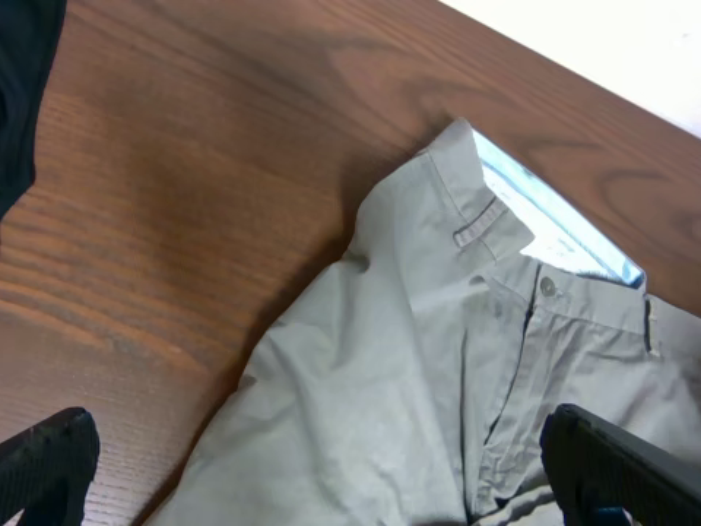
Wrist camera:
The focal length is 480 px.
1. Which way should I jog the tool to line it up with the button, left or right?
right
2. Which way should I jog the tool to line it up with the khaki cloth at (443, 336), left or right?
right
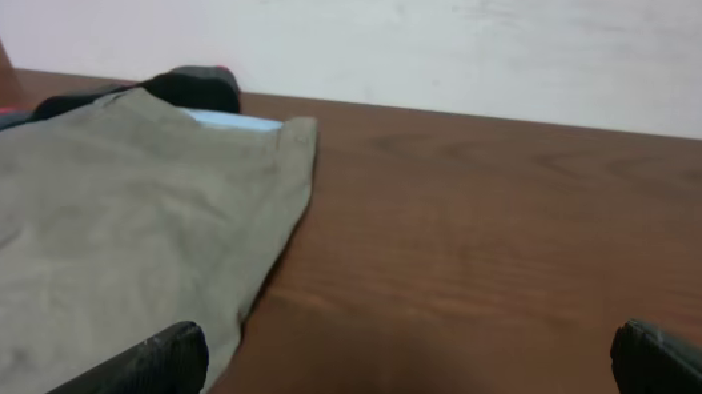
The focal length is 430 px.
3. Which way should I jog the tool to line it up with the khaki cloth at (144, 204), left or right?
left
